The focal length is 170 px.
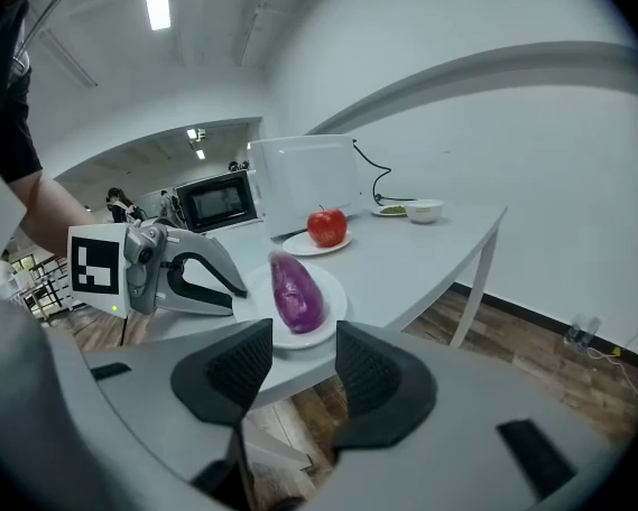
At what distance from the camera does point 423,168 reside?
1.00 metres

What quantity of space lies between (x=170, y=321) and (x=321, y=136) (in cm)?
50.9

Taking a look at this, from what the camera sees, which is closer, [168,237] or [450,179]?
[168,237]

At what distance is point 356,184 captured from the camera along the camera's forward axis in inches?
18.94

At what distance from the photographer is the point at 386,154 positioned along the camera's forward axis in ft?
3.90

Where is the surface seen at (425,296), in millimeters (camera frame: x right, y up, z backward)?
(122, -48, -178)

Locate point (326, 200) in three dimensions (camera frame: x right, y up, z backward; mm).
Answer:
(23, 153, -450)

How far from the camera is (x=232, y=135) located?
11.152ft

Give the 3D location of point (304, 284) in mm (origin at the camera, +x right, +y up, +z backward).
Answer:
(-12, -25, -145)

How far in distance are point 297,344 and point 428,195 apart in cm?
131.2

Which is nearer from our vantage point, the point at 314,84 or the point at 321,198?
the point at 321,198

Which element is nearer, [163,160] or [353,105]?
[353,105]

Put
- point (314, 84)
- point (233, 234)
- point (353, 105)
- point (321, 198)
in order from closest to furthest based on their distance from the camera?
1. point (321, 198)
2. point (233, 234)
3. point (353, 105)
4. point (314, 84)

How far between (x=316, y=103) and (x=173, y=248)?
1998 millimetres

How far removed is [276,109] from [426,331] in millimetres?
3246

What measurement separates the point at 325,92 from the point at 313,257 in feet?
5.92

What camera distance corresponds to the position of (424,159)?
3.161 ft

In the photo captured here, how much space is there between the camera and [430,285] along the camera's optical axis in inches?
7.44

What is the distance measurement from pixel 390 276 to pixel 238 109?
310.6 centimetres

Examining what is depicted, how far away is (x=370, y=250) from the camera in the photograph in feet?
1.00

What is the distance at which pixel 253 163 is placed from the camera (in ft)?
1.11

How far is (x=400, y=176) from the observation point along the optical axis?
1.17 m

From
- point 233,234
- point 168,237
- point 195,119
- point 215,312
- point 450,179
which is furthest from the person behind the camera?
point 195,119
